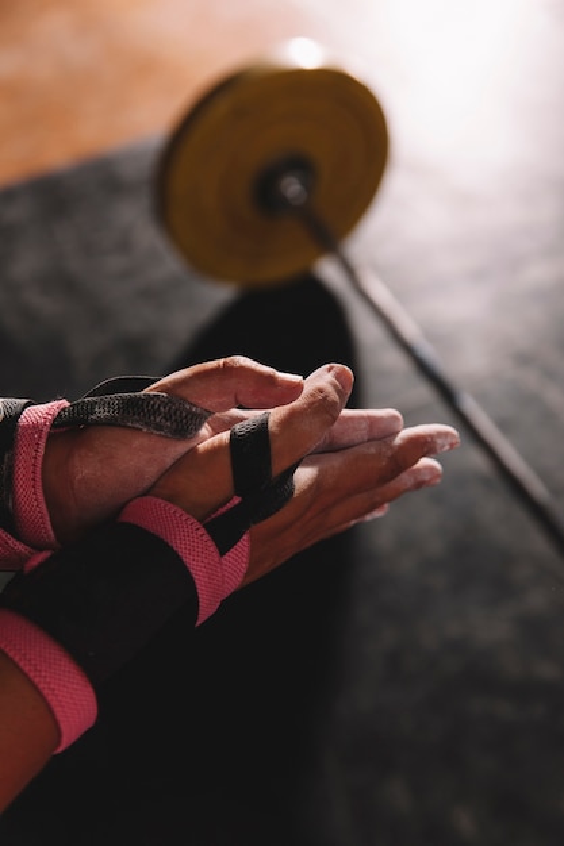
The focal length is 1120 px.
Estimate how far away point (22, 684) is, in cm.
95.1
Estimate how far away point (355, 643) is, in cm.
185.8
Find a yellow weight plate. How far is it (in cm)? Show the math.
Location: (260, 142)
Opposite edges: (184, 256), (355, 77)
Size in pixels = √((355 − 184)² + (256 − 77)²) = 248 px
Real size ≈ 44.0 cm
Depth = focal length × real size ÷ size in pixels = 1120 × 44.0 ÷ 248 = 198.7 cm
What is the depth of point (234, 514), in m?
1.04
